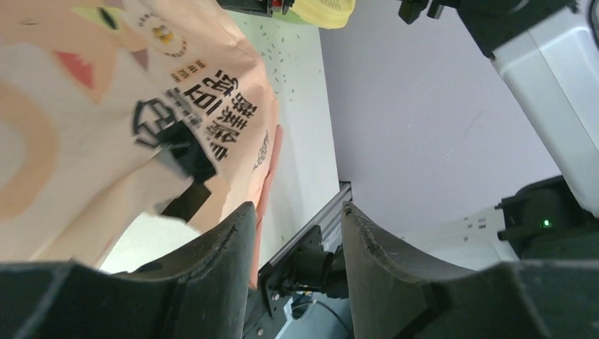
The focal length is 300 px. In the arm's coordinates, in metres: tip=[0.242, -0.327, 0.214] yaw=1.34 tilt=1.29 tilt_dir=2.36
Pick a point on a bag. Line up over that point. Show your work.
Bag: at (140, 106)
Spot straight below the gripper: (81, 202)
Error right in the picture ~ -0.029 m, ignoring height (the point only appears right of the landing spot because of the viewpoint)
Error up in the picture ~ 0.056 m
Picture right, in the arm's axes = (cos(yaw), sin(yaw)) = (cos(1.34), sin(1.34)) = (0.229, 0.973)
Picture up, in the arm's axes = (-sin(yaw), cos(yaw)) = (-0.973, 0.229)
Move = error right * picture right + error up * picture up = -0.029 * (0.229, 0.973) + 0.056 * (-0.973, 0.229) = (-0.061, -0.015) m
Target = tip + move = (0.242, -0.327) + (-0.061, -0.015) = (0.181, -0.342) m
Length of the move = sqrt((-0.061)**2 + (-0.015)**2) = 0.063 m
Lined up before the move (within 0.02 m)? 0.063 >= 0.02, so no
